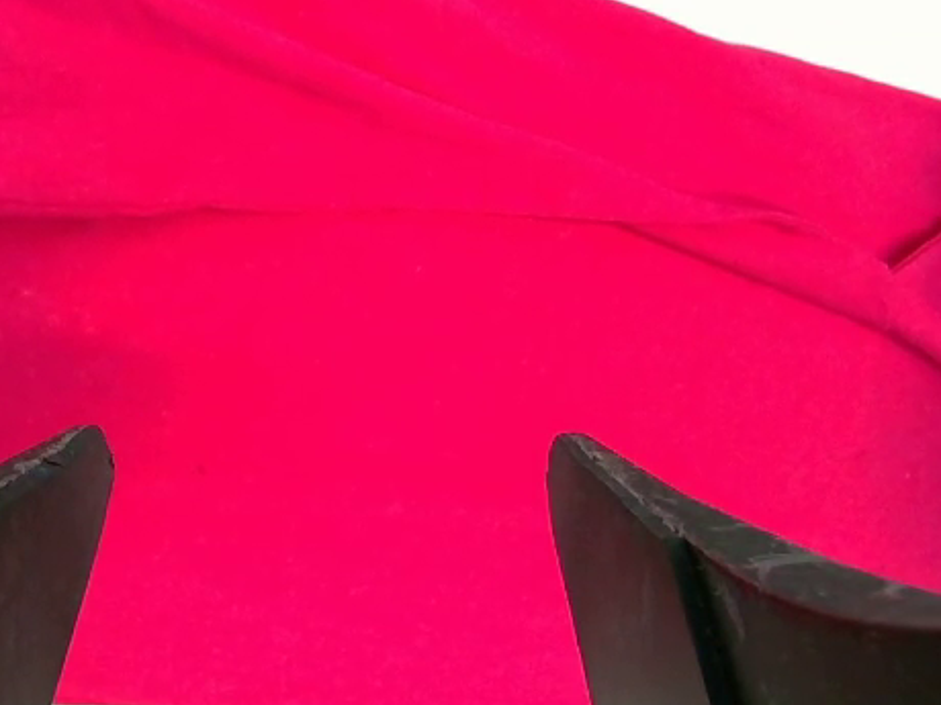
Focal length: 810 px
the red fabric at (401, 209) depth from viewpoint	0.312 m.
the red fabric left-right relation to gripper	Right.
